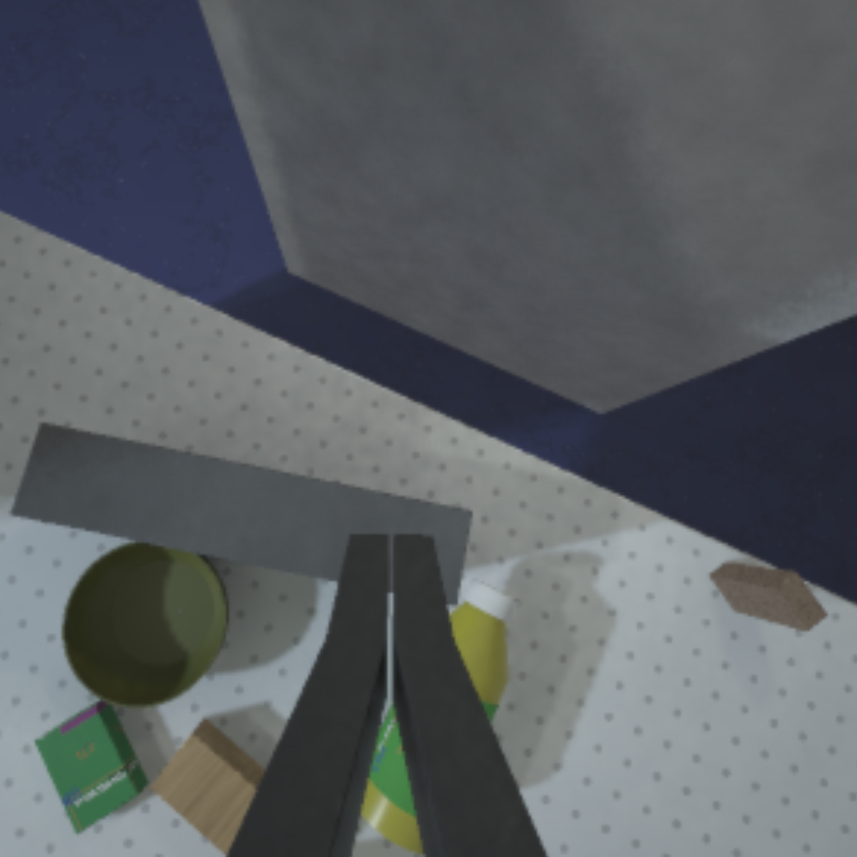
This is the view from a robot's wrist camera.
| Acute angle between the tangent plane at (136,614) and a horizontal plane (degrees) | 0° |
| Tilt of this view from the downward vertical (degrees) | 11° |
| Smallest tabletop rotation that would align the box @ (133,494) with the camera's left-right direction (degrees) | 11° |
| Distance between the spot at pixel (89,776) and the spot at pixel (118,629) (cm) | 8 cm |
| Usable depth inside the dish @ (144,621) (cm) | 3 cm |
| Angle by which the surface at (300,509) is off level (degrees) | 0° |
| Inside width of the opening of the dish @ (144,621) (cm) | 9 cm |
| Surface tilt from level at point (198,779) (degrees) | 0° |
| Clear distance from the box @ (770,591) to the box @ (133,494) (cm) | 18 cm |
